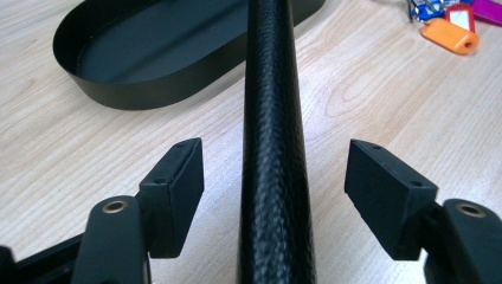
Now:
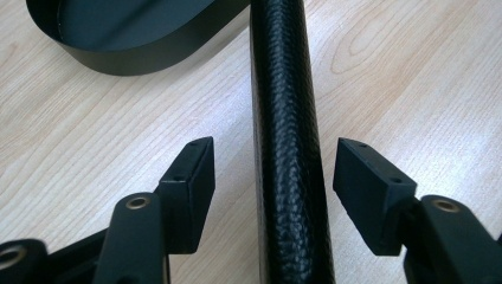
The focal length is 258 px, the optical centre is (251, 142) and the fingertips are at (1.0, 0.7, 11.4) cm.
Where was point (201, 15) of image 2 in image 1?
[206, 59]
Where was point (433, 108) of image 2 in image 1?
[428, 152]
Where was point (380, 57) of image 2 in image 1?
[372, 104]
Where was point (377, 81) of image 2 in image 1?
[370, 125]
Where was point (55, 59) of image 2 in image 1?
[66, 93]
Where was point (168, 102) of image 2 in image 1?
[166, 135]
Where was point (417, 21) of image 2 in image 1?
[405, 76]
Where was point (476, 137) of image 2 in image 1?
[475, 182]
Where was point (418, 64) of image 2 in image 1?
[409, 112]
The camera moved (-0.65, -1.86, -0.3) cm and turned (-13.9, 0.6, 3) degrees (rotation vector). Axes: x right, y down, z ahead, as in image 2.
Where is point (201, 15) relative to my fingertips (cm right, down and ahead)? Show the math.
Match in image 1: (206, 59)
Lens distortion: small
With the camera's turn undone = (206, 59) rotated by (13.9, -0.6, -3) degrees = (191, -15)
Parallax in y = -15 - 15 = -30 px
Pixels from centre = -15 - 142 = -157 px
Depth = (focal length × move down - pixels from centre × move ahead) / parallax = (258 × (-1.86) - (-157) × (-0.3)) / (-30) = (-479.88 - 47.1) / (-30) = -526.98 / (-30) = 17.6 cm
Right of the camera = (x - centre x) × depth / focal length = (201 - 251) × 17.6 / 258 = -3.4 cm
Down from the camera = (y - centre y) × depth / focal length = (15 - 142) × 17.6 / 258 = -8.7 cm
From the fingertips = (right, down, depth) - fingertips = (-3.4, -8.7, 17.6) - (1.0, 0.7, 11.4) = (-4.4, -9.4, 6.2) cm
Would the fingertips close on that exact spot? no
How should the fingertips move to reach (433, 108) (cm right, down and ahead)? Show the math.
Match in image 1: (428, 152)
Lens distortion: small
With the camera's turn undone = (428, 152) rotated by (13.9, -0.6, -3) degrees = (427, 79)
Parallax in y = 79 - 108 = -29 px
Pixels from centre = 79 - 142 = -63 px
Depth = (focal length × move down - pixels from centre × move ahead) / parallax = (258 × (-1.86) - (-63) × (-0.3)) / (-29) = (-479.88 - 18.9) / (-29) = -498.78 / (-29) = 17.2 cm
Right of the camera ≈ 12.3 cm
Down from the camera ≈ -2.3 cm
From the fingertips = (right, down, depth) - fingertips = (12.3, -2.3, 17.2) - (1.0, 0.7, 11.4) = (11.3, -3.0, 5.8) cm
Would the fingertips close on that exact spot? no
